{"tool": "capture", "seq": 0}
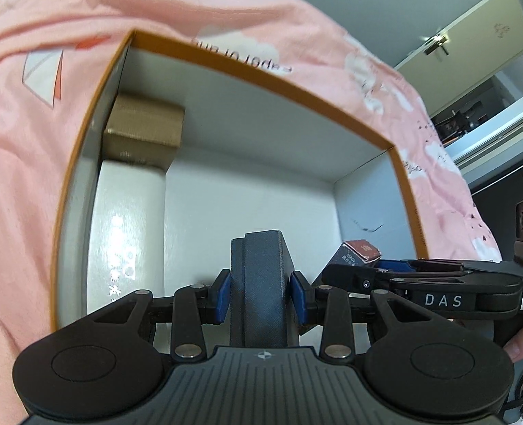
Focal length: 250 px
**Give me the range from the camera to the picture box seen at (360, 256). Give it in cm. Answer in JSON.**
{"estimate_cm": 18}

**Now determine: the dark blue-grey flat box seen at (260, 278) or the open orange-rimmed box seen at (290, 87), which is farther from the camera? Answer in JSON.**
{"estimate": "open orange-rimmed box"}

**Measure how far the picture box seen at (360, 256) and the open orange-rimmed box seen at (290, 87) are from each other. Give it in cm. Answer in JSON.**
{"estimate_cm": 14}

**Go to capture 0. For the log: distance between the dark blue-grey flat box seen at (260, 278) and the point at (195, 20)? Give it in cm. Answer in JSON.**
{"estimate_cm": 36}

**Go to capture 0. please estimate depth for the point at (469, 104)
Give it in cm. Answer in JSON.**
{"estimate_cm": 289}

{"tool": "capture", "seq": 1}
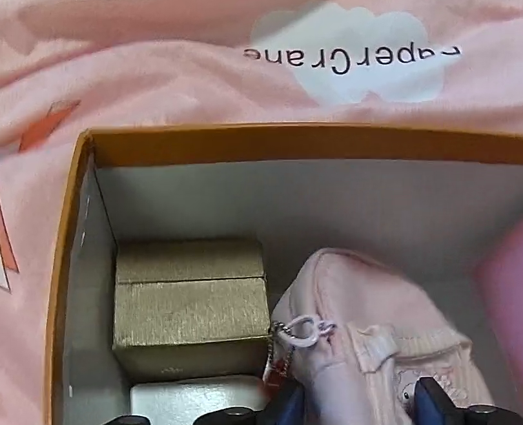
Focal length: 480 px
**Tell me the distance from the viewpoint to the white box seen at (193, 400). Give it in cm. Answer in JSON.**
{"estimate_cm": 17}

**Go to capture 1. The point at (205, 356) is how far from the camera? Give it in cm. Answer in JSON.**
{"estimate_cm": 17}

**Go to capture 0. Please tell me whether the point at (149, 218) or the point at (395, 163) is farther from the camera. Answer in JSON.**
{"estimate": "point at (395, 163)"}

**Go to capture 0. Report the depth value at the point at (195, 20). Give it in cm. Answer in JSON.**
{"estimate_cm": 28}

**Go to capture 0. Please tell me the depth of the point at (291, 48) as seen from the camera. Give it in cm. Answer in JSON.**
{"estimate_cm": 37}

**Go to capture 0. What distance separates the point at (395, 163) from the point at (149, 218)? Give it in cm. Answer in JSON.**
{"estimate_cm": 26}

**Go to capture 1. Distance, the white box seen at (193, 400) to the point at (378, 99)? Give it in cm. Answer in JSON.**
{"estimate_cm": 25}

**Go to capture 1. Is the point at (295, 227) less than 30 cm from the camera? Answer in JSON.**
{"estimate": true}

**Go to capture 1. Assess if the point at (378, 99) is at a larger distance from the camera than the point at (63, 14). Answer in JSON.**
{"estimate": true}

